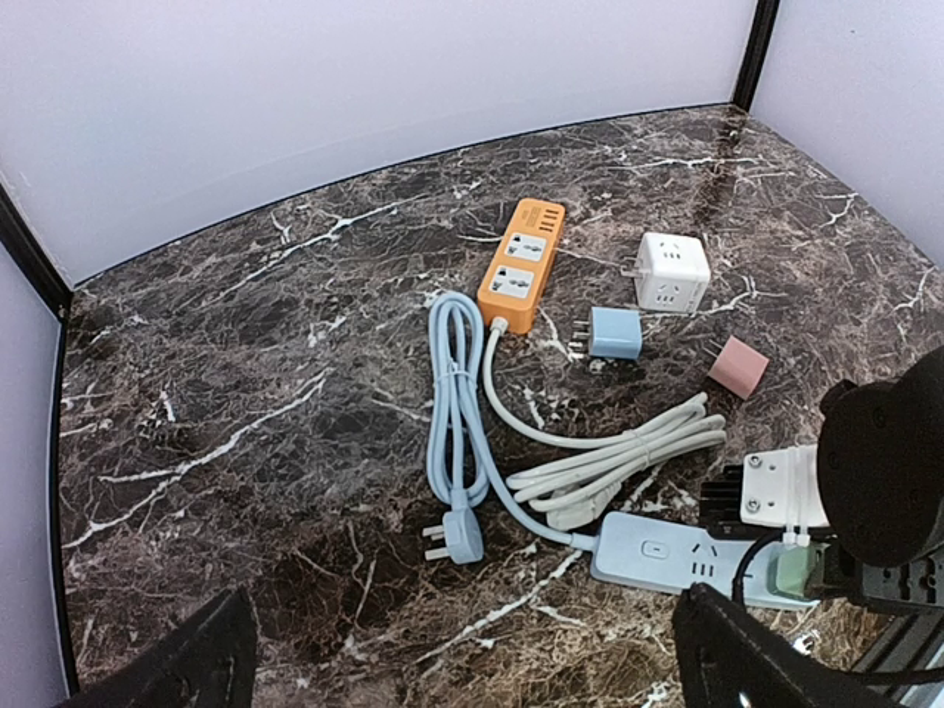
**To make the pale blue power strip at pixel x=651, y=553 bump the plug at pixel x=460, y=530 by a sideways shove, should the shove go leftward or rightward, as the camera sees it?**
leftward

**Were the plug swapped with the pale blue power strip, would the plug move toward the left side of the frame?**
no

